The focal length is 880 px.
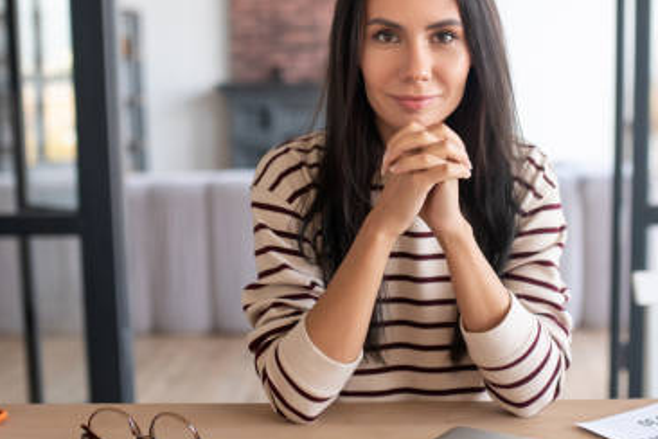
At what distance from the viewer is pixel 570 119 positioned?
6755mm

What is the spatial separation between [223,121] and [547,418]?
6.35 meters

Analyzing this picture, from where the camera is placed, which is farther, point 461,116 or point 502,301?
point 461,116

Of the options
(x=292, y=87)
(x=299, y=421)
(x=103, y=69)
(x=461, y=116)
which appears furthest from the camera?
(x=292, y=87)

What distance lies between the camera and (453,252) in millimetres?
1047

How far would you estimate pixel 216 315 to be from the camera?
392 centimetres

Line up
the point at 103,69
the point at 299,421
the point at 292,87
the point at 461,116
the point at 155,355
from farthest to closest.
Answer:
1. the point at 292,87
2. the point at 155,355
3. the point at 103,69
4. the point at 461,116
5. the point at 299,421

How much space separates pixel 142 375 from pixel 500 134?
2430mm

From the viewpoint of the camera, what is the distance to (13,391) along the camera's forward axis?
3202mm

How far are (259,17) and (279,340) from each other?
6.13 meters

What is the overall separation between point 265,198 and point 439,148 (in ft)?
1.04

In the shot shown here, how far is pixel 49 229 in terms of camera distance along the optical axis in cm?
188

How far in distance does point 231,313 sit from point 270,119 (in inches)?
127

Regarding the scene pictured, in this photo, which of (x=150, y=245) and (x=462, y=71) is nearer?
(x=462, y=71)

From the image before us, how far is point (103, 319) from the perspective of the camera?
188 centimetres

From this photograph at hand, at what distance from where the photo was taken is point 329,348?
3.37 ft

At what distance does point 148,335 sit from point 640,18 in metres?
2.74

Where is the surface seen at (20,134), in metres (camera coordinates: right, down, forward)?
(-0.72, -0.20, 2.12)

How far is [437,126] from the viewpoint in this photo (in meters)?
1.09

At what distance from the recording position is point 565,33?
21.9 ft

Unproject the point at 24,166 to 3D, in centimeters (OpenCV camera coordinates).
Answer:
(-71, -12, 210)

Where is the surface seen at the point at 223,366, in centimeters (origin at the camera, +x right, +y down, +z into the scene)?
(-41, 57, 345)

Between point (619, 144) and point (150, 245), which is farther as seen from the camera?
point (150, 245)
